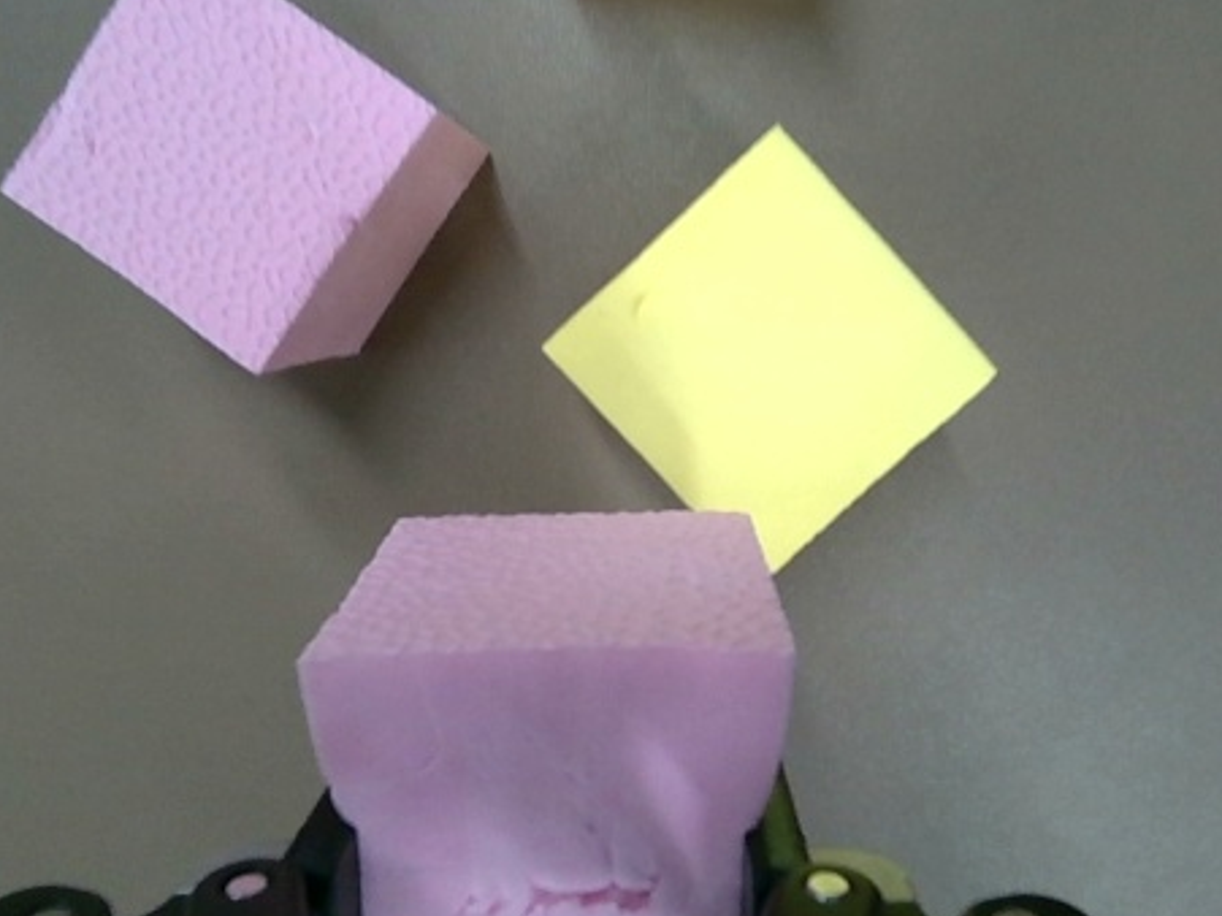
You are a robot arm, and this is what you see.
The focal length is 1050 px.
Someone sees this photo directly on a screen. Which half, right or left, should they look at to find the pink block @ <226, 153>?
left

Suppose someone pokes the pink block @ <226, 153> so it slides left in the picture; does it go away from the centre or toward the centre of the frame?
away from the centre

